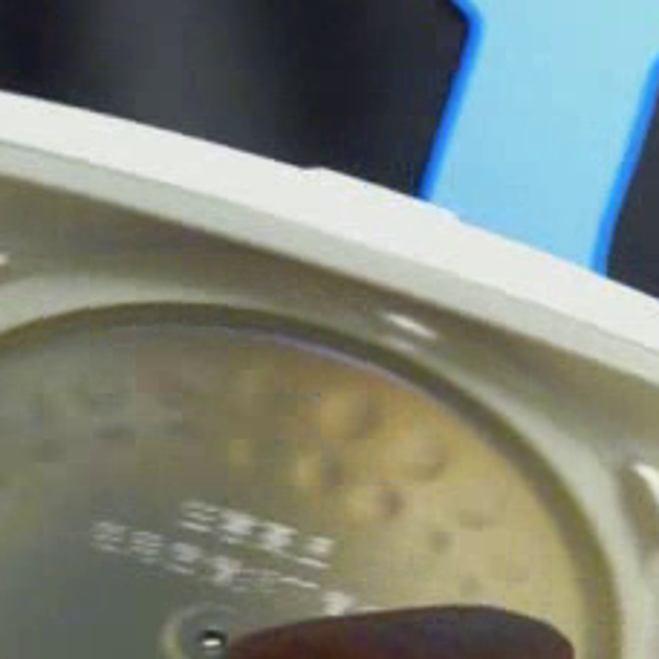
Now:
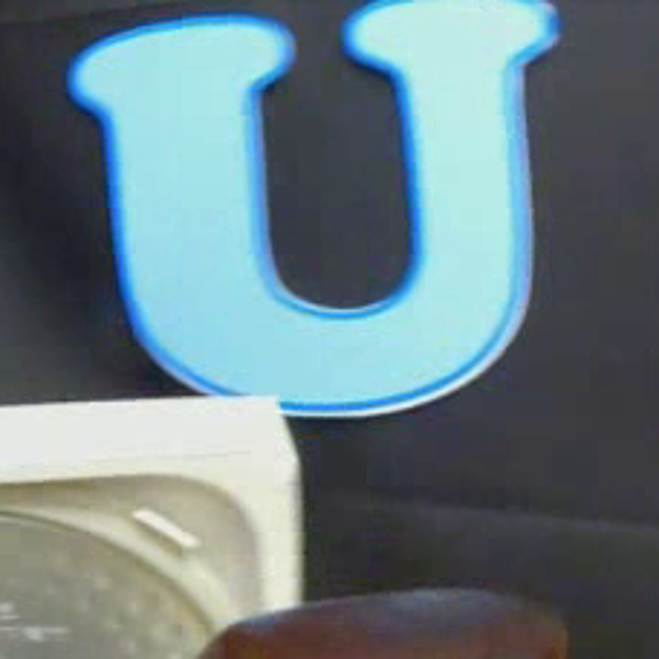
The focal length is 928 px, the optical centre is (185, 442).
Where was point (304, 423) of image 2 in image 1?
hidden
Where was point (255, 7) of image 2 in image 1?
out of view
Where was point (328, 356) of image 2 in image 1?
hidden
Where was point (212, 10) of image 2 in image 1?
out of view
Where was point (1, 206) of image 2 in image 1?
[311, 79]
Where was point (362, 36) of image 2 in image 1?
out of view
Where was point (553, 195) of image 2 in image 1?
out of view
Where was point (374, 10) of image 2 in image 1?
out of view
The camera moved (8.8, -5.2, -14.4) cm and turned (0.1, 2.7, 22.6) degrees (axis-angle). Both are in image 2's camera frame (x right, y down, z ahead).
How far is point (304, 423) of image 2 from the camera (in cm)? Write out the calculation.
In image 1: hidden, so can't triangulate
Estimated depth: about 61.5 cm
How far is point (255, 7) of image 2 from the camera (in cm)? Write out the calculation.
In image 1: out of view, so can't triangulate
Estimated depth: about 55.1 cm
